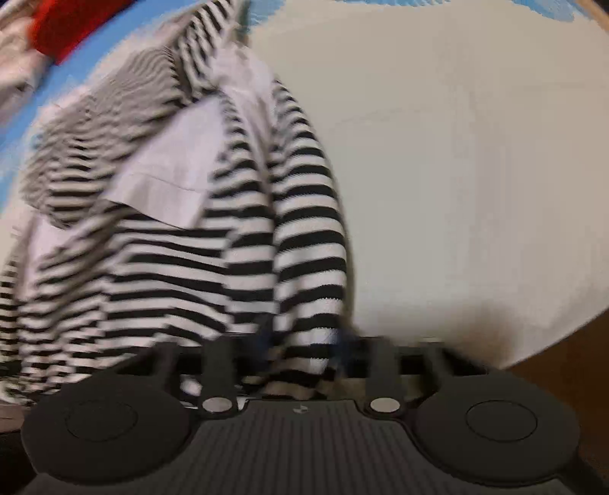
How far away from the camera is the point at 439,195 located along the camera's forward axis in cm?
18.2

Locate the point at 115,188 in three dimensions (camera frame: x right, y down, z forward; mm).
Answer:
(-170, -63, 214)

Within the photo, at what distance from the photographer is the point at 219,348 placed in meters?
0.09

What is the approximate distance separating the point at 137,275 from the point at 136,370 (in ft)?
0.52

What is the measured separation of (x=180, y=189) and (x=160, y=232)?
40mm

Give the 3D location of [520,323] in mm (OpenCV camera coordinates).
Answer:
(149, 45, 149)

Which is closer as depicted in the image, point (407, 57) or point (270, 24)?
point (407, 57)

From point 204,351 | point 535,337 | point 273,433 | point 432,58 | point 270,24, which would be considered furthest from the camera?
point 270,24

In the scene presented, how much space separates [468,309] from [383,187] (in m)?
0.10

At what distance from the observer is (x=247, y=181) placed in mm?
178

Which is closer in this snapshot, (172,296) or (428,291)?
(428,291)

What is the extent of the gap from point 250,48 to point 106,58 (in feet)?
1.38

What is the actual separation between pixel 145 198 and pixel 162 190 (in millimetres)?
16

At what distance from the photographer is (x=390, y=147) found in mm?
198

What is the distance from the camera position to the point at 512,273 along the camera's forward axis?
158mm

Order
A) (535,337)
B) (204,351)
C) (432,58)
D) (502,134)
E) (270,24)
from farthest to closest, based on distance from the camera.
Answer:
(270,24) → (432,58) → (502,134) → (535,337) → (204,351)

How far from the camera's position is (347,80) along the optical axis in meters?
0.22

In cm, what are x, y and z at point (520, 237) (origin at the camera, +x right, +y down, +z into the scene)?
(15.7, -1.4, 16.2)

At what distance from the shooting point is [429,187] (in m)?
0.18

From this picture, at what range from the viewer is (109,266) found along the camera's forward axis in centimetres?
21.4

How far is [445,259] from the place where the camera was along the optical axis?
0.564 ft

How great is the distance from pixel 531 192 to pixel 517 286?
7.8cm

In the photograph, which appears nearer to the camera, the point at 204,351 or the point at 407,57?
the point at 204,351
